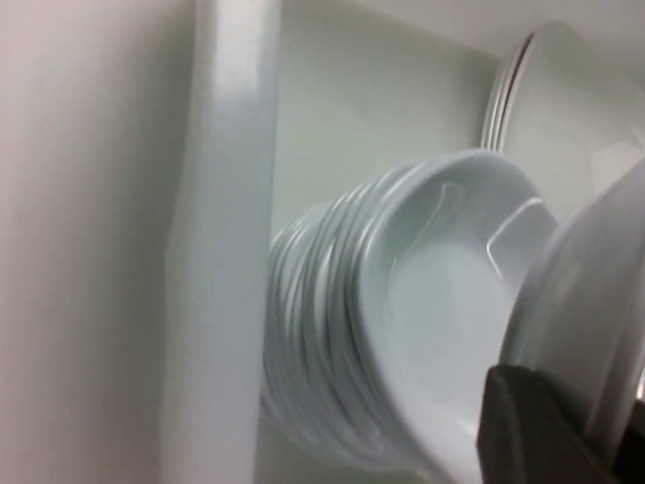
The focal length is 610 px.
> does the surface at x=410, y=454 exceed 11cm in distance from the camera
Yep.
